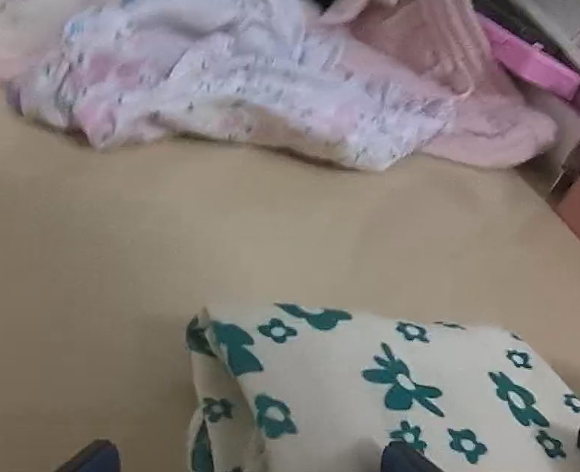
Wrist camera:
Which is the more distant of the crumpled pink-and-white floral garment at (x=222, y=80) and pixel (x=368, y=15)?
Pixel (x=368, y=15)
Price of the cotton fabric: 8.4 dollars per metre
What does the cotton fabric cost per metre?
The cotton fabric costs 8.4 dollars per metre.
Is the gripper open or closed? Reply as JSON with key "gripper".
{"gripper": "open"}
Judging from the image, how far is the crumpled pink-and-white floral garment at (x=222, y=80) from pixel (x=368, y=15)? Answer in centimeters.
42.2 cm
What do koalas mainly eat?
Eucalyptus leaves
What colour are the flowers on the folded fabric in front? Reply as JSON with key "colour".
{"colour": "green"}
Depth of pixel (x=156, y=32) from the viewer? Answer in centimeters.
34.7 cm
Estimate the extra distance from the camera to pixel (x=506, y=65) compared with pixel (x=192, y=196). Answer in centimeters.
33.0 cm
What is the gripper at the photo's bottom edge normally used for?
Grasping and holding things
